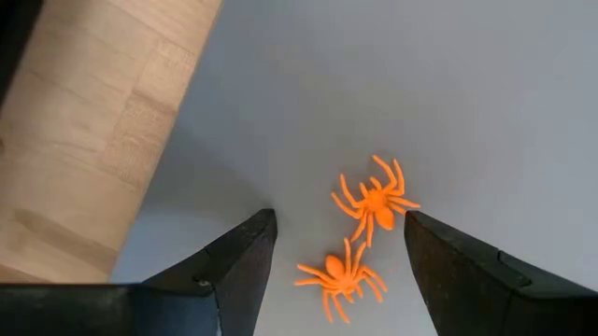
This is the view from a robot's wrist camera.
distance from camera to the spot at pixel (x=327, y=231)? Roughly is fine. 10 cm
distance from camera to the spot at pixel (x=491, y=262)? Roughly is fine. 7 cm
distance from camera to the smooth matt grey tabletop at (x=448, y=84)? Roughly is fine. 9 cm
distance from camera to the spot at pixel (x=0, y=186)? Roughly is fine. 9 cm
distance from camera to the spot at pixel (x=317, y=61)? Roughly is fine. 9 cm
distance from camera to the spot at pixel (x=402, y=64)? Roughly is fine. 9 cm
